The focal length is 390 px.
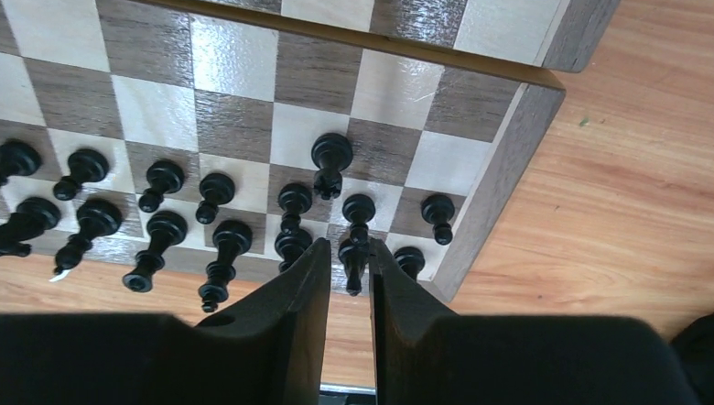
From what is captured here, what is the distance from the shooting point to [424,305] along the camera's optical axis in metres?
0.083

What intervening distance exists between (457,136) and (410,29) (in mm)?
49

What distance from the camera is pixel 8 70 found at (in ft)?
0.486

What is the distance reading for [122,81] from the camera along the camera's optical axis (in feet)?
0.493

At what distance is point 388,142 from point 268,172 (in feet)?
0.182

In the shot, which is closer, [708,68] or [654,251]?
[708,68]

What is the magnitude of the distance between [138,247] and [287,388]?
0.564ft

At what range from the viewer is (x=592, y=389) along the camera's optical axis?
0.097ft

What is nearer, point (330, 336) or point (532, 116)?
point (532, 116)

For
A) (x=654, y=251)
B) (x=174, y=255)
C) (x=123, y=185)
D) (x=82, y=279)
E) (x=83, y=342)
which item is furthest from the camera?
(x=82, y=279)

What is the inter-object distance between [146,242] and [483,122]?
6.95 inches

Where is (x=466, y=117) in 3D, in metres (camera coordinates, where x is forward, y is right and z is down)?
(0.158, 0.045, -0.034)

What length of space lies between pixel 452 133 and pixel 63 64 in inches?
5.96

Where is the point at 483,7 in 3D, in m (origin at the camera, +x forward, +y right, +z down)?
(0.130, 0.043, -0.066)

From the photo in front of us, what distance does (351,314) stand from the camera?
0.939 feet

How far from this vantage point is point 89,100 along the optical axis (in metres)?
0.156

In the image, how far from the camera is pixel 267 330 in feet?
0.214

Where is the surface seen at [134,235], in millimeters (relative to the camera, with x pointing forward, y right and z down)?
(204, -114, 17)

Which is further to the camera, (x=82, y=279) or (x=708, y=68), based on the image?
(x=82, y=279)

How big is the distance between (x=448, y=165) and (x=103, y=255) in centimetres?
18.7

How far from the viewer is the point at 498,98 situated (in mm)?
153

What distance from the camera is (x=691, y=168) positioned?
0.203 metres

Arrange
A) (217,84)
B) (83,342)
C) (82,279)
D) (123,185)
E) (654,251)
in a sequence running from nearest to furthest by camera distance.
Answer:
1. (83,342)
2. (217,84)
3. (123,185)
4. (654,251)
5. (82,279)
